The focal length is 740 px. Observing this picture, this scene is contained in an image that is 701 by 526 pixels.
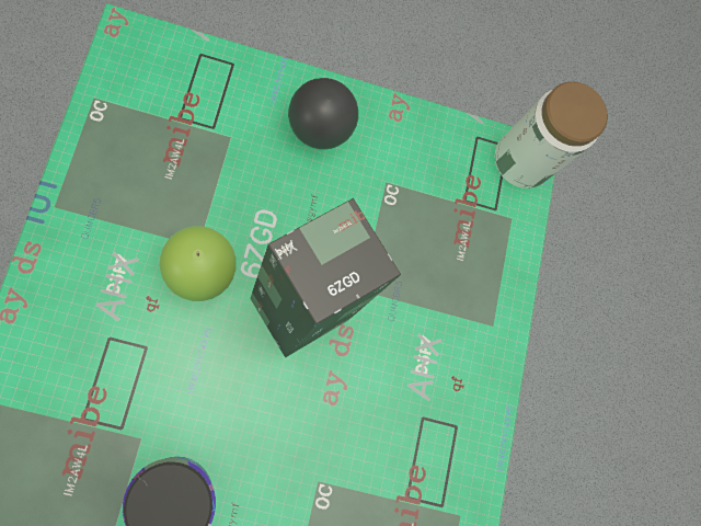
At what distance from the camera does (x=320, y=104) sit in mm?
722

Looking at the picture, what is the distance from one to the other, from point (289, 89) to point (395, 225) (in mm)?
187

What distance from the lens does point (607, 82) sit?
1989 millimetres

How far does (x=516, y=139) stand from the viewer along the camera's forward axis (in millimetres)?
764

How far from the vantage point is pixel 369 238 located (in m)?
0.555

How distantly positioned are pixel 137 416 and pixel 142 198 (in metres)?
0.214

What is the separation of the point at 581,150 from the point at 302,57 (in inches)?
48.43

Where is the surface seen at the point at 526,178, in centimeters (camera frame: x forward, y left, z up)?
(79.1, -18.7, 9.0)

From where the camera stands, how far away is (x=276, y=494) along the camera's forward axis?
69.4cm

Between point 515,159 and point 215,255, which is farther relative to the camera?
point 515,159

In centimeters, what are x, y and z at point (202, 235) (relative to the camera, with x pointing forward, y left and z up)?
(67.8, 13.7, 2.6)

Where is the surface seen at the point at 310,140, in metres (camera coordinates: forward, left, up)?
(0.743, 0.040, 0.123)

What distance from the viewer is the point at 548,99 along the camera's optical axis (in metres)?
0.706

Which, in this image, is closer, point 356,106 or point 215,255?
point 215,255

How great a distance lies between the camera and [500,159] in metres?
0.806

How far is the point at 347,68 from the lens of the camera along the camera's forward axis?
184.9 cm

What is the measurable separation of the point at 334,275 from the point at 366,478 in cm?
26.4

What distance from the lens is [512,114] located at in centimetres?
190.8

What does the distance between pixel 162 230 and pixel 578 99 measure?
0.424m

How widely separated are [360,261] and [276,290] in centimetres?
8.7
